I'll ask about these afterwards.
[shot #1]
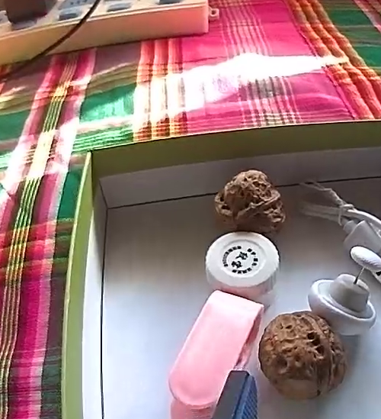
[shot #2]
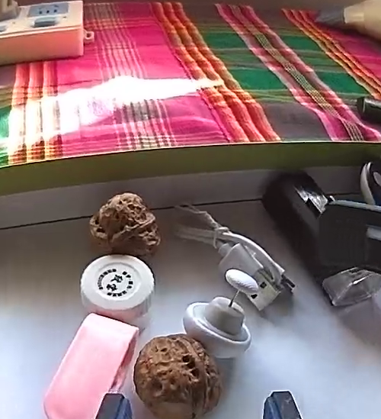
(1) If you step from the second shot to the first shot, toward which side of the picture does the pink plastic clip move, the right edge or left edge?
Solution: right edge
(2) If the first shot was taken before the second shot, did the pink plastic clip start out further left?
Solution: no
